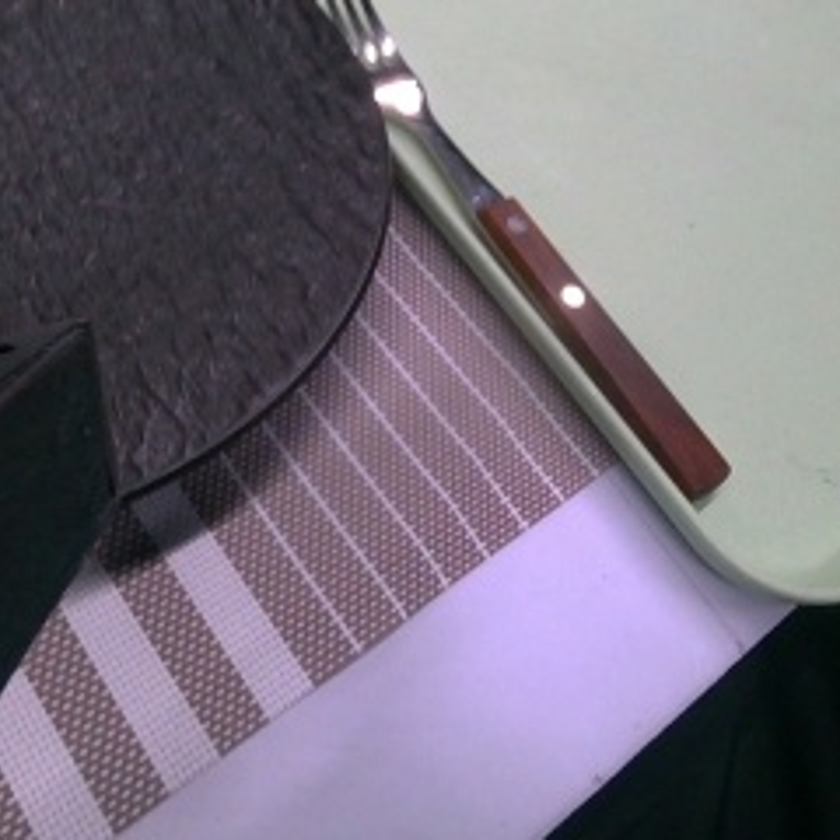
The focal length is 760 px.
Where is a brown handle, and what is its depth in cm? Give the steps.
Position in the image: (586, 330)
Edge pixels: (489, 208), (712, 487)
Apparent size = √((712 - 489)² + (487 - 208)²) = 357 px
Physical size ≈ 9.7 cm
Distance = focal length · physical size / apparent size = 760 · 9.7 / 357 = 20.6 cm
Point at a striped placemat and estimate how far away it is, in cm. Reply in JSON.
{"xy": [428, 446], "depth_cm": 19.2}
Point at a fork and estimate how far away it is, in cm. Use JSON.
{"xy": [680, 446], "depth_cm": 19.1}
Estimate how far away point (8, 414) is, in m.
0.070
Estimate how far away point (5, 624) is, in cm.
7.1
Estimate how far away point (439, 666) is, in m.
0.168
